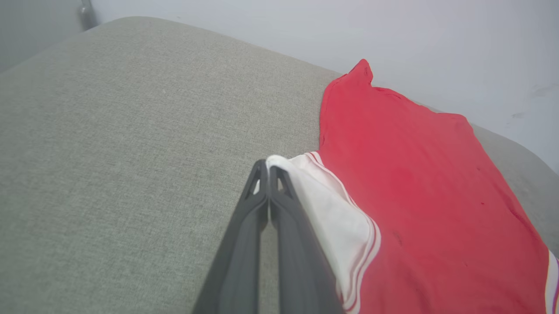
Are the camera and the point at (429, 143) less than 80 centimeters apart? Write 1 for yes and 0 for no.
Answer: 1
